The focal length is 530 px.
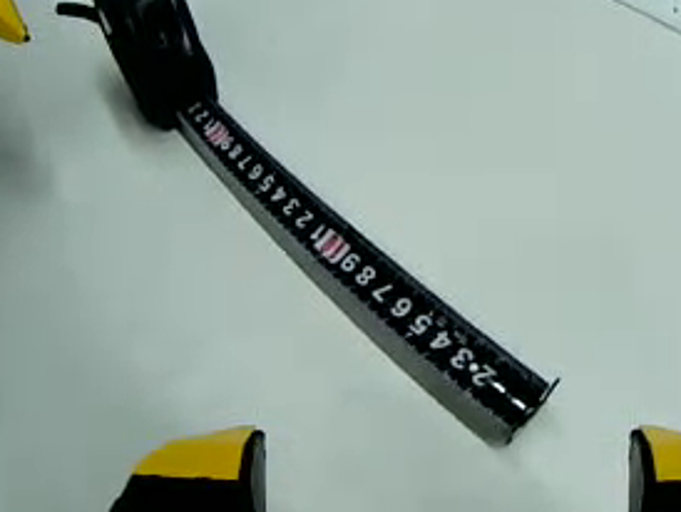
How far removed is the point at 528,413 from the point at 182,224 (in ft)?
0.491

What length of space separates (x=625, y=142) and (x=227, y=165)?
0.569 ft

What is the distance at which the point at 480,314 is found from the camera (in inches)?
6.99

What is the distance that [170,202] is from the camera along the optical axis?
0.219m

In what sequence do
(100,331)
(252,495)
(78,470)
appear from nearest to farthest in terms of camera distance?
(252,495) < (78,470) < (100,331)

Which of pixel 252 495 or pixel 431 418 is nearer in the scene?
pixel 252 495

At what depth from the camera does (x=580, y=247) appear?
184 mm

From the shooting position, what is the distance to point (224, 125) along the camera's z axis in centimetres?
22.5

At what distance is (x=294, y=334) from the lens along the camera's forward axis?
184mm

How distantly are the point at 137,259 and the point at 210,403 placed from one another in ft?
0.226

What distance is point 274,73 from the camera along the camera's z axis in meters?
0.250

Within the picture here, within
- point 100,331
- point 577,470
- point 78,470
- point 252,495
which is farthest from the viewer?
point 100,331

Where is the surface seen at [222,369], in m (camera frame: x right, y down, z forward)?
(-0.043, 0.040, 0.181)

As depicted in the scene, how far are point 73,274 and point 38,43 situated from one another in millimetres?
202

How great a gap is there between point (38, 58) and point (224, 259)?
225 mm

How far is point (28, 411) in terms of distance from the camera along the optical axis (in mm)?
180

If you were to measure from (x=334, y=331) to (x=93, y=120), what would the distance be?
0.176 meters

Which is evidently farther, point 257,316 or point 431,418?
point 257,316

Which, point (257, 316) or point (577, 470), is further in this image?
point (257, 316)

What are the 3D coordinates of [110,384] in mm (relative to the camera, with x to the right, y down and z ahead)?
(-88, 49, 183)

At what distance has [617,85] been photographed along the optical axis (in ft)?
0.727

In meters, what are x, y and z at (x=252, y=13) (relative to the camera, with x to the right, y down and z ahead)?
(-0.056, -0.137, 0.279)

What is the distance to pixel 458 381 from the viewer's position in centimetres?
15.6
